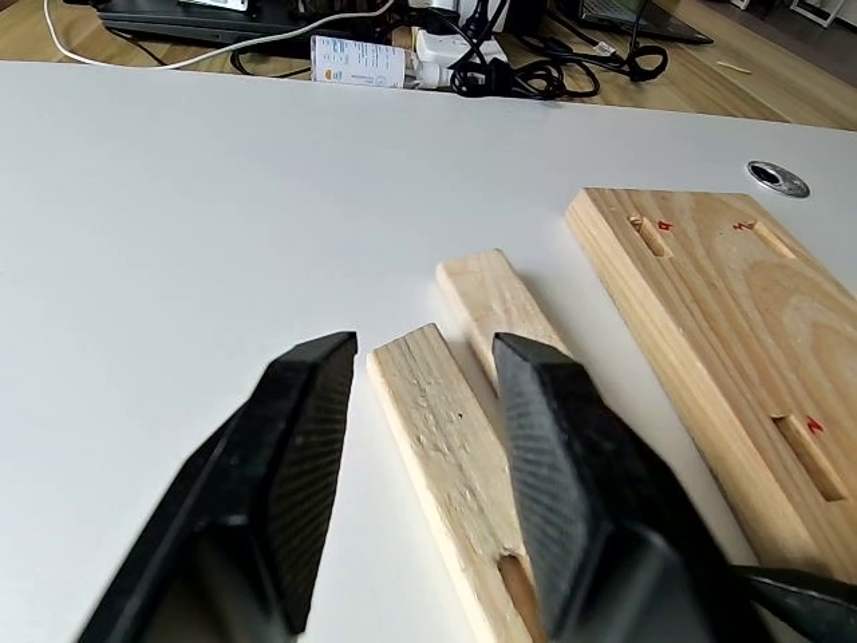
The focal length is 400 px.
The overall length of the bottle at [340, 60] works out to 13.2 cm.
Ranking the bottle at [340, 60] and the slotted wooden seat board at [742, 322] by depth, the farther comes out as the bottle.
